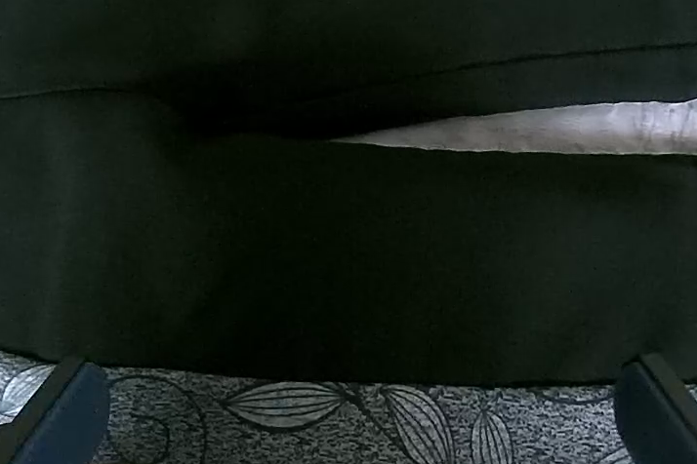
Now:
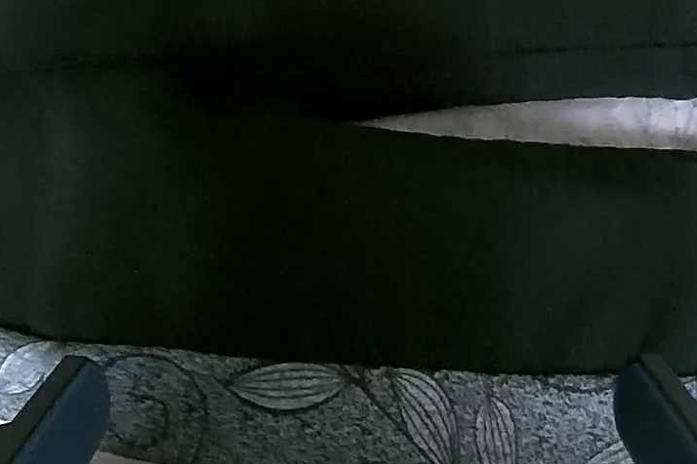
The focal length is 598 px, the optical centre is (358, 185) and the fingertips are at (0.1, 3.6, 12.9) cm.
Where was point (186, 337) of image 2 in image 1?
[185, 358]
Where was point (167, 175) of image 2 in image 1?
[163, 198]
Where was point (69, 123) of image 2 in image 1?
[67, 147]
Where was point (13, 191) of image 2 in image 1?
[13, 217]
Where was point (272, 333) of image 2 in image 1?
[270, 353]
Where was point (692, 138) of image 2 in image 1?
[688, 142]
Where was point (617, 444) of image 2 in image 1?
[615, 453]
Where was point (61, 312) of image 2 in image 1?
[63, 337]
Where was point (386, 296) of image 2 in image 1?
[379, 314]
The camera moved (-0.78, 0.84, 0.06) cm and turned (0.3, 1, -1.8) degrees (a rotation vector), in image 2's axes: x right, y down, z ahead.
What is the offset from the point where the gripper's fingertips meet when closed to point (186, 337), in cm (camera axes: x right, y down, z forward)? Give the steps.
Match in image 1: (185, 358)
Lens distortion: too large to triangulate
Depth ≈ 22.9 cm
Right of the camera ≈ -7.0 cm
Down from the camera ≈ 6.2 cm
From the fingertips = (right, down, depth) - fingertips = (-7.0, 6.2, 22.9) - (0.1, 3.6, 12.9) = (-7.1, 2.6, 10.0) cm
Between the fingers? no
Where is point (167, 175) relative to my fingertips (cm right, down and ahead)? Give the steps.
Match in image 1: (163, 198)
Lens distortion: small
Corrected for the turn = (163, 198) rotated by (-0.3, -1, 1.8) degrees = (151, 195)
Shift in y = 195 - 175 = 20 px
Pixels from centre = 195 - 185 = 10 px
Depth = (focal length × move down - pixels from centre × move ahead) / shift = (598 × 0.84 - 10 × 0.06) / 20 = (502.32 - 0.6) / 20 = 501.72 / 20 = 25.1 cm
Right of the camera ≈ -8.3 cm
Down from the camera ≈ -0.4 cm
From the fingertips = (right, down, depth) - fingertips = (-8.3, -0.4, 25.1) - (0.1, 3.6, 12.9) = (-8.4, -4.0, 12.2) cm
Between the fingers? no
